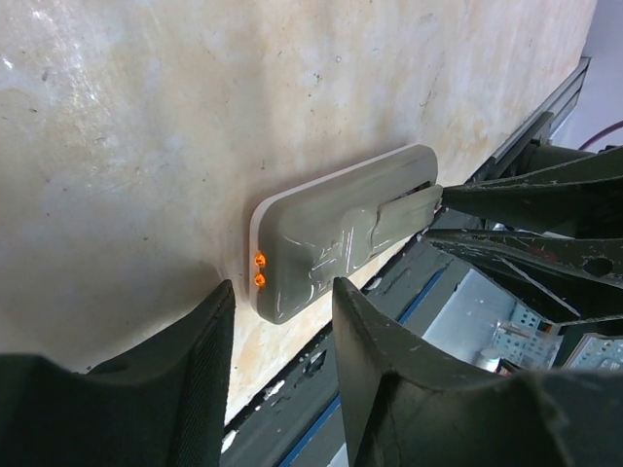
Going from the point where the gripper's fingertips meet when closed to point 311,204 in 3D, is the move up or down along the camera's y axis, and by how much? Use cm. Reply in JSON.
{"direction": "up", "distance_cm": 3.0}

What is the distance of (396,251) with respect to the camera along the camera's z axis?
0.276 metres

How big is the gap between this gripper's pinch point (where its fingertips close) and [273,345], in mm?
55

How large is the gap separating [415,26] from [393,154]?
2.39 inches

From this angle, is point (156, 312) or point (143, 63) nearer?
point (143, 63)

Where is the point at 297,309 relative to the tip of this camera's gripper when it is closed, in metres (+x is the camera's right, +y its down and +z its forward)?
(0.004, 0.010, 0.012)

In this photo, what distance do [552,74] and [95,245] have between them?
52.2cm

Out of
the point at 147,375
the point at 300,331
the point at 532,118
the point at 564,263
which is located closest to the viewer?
the point at 147,375

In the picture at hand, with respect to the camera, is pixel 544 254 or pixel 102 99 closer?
pixel 102 99

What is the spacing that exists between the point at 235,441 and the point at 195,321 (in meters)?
0.117

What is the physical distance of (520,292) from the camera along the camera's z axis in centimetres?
22.5

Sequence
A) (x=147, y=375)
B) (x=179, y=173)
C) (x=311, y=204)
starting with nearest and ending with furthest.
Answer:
(x=147, y=375), (x=179, y=173), (x=311, y=204)

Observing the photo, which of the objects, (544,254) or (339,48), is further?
(544,254)

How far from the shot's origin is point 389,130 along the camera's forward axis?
0.699 ft

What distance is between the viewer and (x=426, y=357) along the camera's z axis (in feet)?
0.268

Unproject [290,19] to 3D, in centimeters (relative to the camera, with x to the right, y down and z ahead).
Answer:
(-0.7, -6.8, 13.3)

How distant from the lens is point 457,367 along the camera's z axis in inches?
3.02

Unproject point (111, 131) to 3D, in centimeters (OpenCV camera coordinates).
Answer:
(-4.8, -2.4, 9.8)

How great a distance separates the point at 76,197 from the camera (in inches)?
3.79

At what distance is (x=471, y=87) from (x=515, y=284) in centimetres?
14.0

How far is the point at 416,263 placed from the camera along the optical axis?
309mm

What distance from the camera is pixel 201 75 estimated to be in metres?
0.113

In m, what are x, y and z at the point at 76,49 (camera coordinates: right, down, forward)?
(-0.050, -0.039, 0.086)

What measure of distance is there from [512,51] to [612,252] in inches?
8.91

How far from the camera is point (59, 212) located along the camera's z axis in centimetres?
9.4

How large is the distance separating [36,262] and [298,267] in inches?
3.21

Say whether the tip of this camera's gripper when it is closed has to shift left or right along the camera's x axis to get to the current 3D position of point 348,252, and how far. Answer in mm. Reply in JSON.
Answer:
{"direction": "right", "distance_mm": 24}
